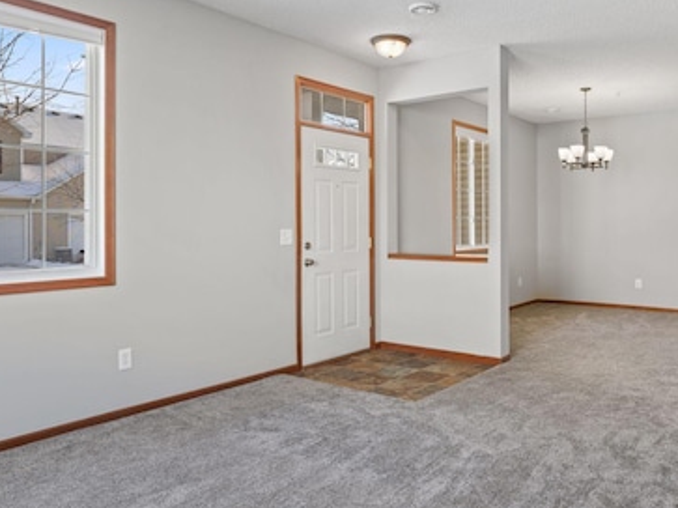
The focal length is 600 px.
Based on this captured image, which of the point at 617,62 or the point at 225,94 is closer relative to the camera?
the point at 225,94

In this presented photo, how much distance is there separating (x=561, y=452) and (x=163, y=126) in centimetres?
315

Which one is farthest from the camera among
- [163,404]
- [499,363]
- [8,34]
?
[499,363]

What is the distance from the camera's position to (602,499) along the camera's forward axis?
2575 mm

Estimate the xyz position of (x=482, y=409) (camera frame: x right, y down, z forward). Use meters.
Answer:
(0.94, 1.00, 3.86)

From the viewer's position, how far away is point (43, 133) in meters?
3.65

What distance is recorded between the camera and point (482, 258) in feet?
17.1

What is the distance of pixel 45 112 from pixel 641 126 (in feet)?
23.6

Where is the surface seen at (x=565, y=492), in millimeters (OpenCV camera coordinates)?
(1018, 1063, 2666)

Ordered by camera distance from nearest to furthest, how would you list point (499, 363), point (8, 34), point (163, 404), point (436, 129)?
point (8, 34) < point (163, 404) < point (499, 363) < point (436, 129)

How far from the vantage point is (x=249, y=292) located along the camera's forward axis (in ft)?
15.4

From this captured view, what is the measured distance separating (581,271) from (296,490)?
673cm

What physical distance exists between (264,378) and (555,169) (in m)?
5.77

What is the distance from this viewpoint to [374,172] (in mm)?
5782

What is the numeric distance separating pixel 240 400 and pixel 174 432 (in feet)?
2.19

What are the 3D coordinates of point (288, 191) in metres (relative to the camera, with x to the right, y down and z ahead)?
(-0.40, -0.53, 4.99)

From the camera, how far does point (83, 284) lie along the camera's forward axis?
12.2 feet

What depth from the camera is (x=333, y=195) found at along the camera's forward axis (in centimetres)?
539

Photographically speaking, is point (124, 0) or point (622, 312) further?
point (622, 312)

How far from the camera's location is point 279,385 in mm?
4622

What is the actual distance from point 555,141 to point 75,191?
269 inches

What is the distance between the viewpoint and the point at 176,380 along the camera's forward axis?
13.9 feet

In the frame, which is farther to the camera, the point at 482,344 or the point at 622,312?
the point at 622,312
